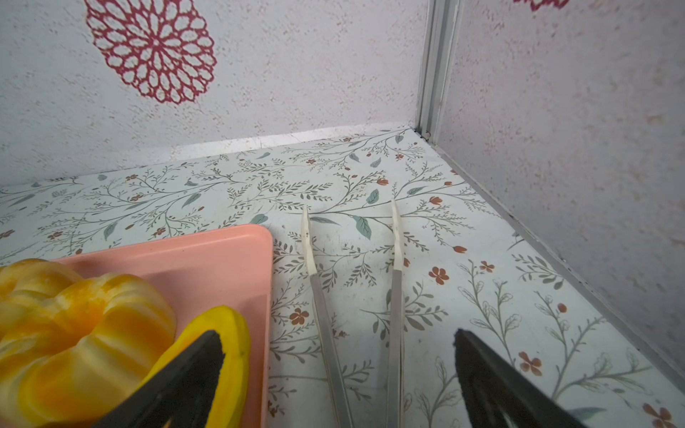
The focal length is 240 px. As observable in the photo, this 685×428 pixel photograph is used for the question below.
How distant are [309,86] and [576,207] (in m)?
0.42

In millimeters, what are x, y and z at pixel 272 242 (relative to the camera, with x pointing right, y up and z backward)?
(-69, -32, -243)

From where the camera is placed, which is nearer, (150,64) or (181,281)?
(181,281)

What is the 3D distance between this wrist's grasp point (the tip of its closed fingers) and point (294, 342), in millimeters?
104

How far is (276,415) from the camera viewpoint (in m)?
0.15

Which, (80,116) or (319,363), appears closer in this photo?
(319,363)

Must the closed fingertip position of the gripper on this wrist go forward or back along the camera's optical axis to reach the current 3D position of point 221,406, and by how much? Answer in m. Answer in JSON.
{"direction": "forward", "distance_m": 0.032}

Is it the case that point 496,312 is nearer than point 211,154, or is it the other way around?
point 496,312

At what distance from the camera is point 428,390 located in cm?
15.5

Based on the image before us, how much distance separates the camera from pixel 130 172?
1.351 ft

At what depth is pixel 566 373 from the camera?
0.511 feet

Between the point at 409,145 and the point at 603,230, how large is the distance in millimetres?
254

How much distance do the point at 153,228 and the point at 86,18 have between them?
0.31m

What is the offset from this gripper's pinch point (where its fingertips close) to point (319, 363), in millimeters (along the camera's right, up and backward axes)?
(-14, -53, -76)

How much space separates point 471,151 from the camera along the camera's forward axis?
1.323ft

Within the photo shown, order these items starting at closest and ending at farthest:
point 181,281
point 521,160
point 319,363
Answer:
point 319,363
point 181,281
point 521,160

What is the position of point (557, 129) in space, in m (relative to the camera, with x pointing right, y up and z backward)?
(0.238, 0.081, -0.262)

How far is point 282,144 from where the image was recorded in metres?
0.49

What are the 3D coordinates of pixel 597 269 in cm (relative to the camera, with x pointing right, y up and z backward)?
(25.8, -5.7, -24.0)

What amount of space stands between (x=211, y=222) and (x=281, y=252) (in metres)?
0.11

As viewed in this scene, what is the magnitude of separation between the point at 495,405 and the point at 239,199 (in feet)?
1.06

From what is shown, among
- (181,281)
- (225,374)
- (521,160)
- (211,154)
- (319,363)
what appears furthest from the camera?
(211,154)

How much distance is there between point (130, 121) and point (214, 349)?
1.669 ft

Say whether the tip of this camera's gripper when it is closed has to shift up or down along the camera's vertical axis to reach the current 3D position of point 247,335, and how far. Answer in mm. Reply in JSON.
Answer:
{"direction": "down", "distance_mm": 29}

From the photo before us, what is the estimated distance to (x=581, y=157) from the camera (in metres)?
0.24

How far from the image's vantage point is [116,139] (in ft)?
1.44

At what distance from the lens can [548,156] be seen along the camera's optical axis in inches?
10.84
